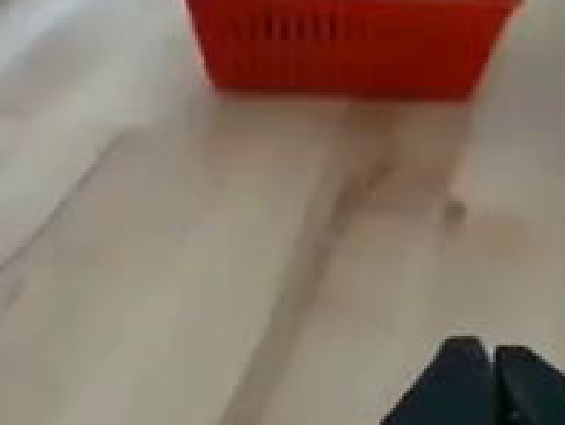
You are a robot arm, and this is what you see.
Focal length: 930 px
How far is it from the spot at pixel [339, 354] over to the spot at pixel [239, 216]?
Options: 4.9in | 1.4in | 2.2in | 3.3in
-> 3.3in
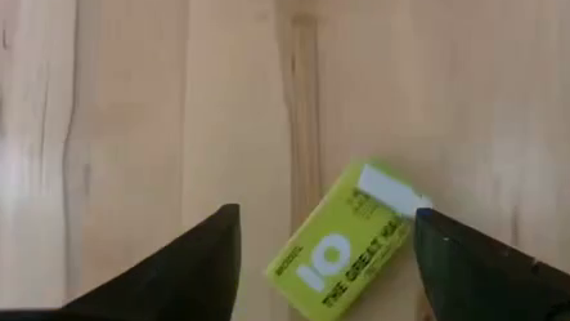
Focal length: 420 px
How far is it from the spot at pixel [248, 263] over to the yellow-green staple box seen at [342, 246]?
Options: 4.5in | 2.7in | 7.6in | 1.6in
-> 1.6in
